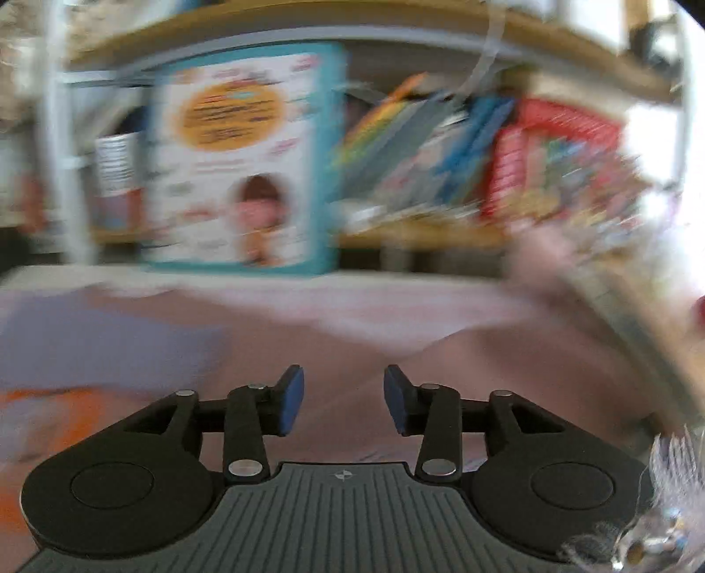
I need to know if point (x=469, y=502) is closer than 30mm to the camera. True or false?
False
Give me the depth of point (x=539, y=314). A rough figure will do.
310mm.
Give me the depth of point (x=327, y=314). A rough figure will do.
Roughly 312mm.
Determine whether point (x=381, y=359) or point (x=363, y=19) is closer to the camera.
Point (x=381, y=359), I think.
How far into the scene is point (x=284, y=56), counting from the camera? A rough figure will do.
It's about 306mm away.
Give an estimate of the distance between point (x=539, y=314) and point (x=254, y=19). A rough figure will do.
It comes to 478mm.
